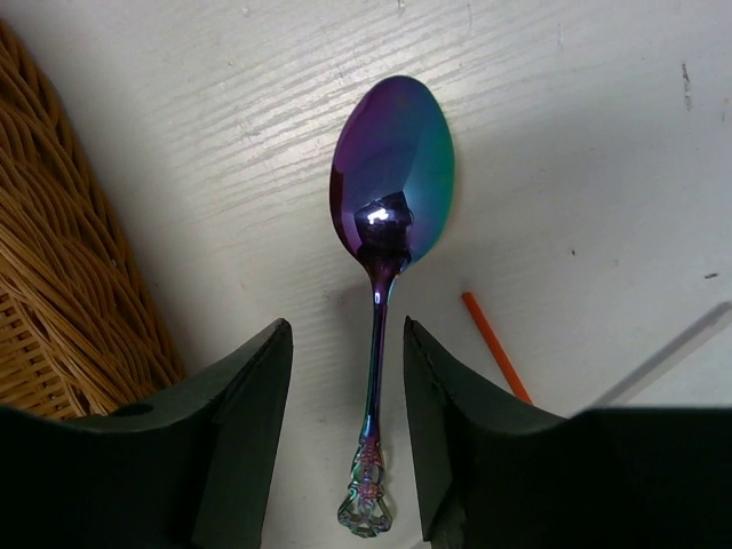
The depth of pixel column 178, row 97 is 16.5 cm.
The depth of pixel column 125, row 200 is 17.8 cm.
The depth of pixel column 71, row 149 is 16.7 cm.
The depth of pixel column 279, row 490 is 21.3 cm.
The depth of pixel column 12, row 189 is 13.0 cm.
